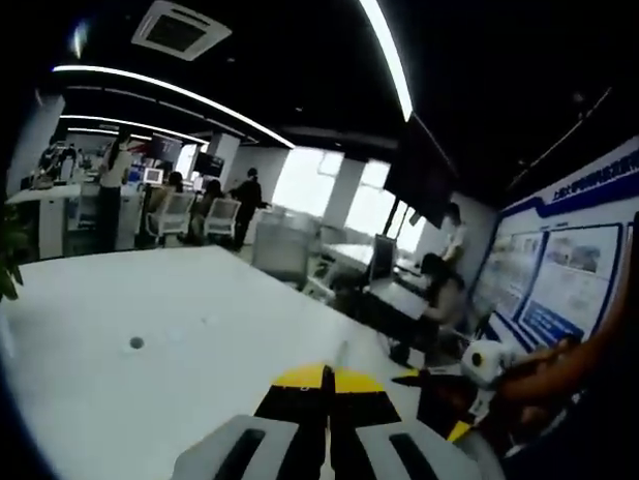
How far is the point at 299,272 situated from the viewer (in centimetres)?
160.7

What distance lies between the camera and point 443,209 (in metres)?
1.068

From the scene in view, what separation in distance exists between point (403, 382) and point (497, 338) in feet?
7.923

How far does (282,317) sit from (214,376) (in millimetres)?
351

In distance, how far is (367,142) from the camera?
12.492 ft

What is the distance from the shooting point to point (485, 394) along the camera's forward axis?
187 millimetres

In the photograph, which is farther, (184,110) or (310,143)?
(310,143)

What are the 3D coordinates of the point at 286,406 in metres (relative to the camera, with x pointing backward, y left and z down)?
(-0.064, 0.013, 0.061)

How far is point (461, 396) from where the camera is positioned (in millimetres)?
225

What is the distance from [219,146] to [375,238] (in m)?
6.003

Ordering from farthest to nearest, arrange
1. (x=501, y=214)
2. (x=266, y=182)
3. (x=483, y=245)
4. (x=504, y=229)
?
(x=266, y=182) → (x=483, y=245) → (x=501, y=214) → (x=504, y=229)

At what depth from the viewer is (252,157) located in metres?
5.956

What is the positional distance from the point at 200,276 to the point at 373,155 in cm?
485.9

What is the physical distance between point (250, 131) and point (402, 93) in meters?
4.842

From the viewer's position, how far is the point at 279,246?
61.86 inches

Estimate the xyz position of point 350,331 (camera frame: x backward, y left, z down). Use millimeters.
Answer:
(-719, -107, 321)

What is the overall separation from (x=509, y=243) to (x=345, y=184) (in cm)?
369.3

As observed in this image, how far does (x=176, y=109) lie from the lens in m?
3.565

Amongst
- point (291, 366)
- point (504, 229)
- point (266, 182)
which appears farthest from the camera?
point (266, 182)

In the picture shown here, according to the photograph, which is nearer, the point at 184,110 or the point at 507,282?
the point at 507,282

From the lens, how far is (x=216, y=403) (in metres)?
0.283

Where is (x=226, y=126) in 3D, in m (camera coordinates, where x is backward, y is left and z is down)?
(-4.742, 2.381, -2.966)

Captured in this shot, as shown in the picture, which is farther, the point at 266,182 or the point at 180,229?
the point at 266,182
